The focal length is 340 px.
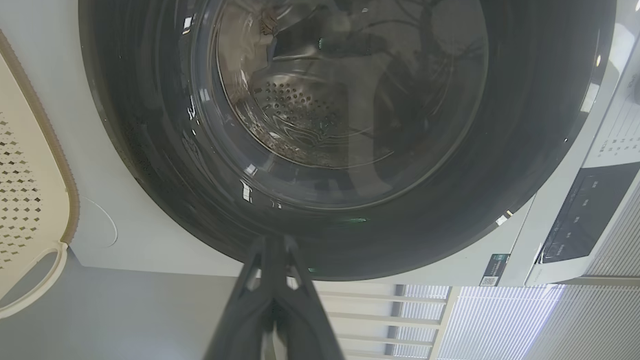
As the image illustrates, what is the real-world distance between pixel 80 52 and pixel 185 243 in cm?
27.6

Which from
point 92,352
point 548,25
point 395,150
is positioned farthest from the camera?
point 92,352

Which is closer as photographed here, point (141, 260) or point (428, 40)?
point (428, 40)

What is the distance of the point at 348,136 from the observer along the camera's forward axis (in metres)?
0.397

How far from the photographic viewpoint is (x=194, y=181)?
361 mm

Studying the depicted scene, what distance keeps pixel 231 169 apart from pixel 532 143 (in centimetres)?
30.6

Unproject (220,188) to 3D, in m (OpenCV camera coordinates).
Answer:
(-0.114, 0.010, 0.375)

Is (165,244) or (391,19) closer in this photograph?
(391,19)

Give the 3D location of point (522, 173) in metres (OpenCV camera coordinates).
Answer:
(0.195, -0.006, 0.343)

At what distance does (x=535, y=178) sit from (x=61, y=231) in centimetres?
52.3

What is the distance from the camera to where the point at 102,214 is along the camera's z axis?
446mm

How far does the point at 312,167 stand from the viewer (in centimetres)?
41.4

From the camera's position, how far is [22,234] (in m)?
0.355

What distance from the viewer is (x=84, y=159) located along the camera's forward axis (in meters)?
0.395

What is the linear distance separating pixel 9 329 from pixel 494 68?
2.181 ft

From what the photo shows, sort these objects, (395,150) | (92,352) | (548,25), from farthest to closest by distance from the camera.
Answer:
(92,352) → (395,150) → (548,25)

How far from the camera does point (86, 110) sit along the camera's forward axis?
355 mm

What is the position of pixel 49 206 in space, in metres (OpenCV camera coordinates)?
(-0.330, 0.032, 0.370)

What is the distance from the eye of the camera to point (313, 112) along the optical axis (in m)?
0.387

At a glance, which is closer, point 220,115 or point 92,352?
point 220,115

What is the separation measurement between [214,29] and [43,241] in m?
0.315

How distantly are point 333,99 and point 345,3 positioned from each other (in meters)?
0.096

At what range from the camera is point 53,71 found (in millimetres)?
331
